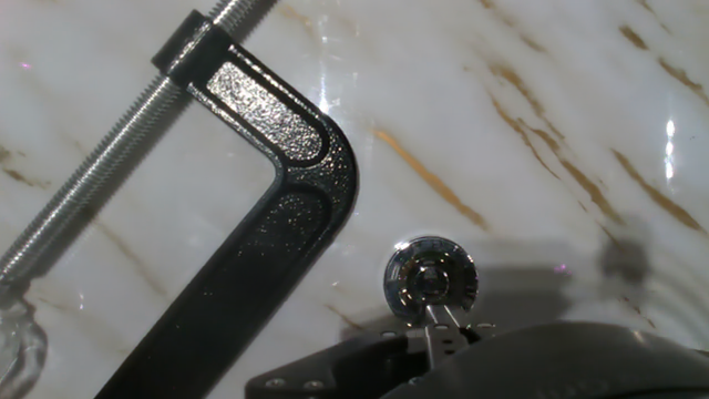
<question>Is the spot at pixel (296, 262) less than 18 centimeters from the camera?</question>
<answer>Nope</answer>
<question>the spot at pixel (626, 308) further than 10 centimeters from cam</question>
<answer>Yep</answer>
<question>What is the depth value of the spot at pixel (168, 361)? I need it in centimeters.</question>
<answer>Approximately 28.2 centimeters.</answer>
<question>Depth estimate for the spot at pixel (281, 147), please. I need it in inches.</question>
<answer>That's 11.0 inches.</answer>
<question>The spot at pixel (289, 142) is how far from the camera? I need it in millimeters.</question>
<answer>Depth: 278 millimeters.</answer>
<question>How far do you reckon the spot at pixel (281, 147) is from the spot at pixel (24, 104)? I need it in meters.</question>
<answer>Around 0.154 meters, point to point.</answer>
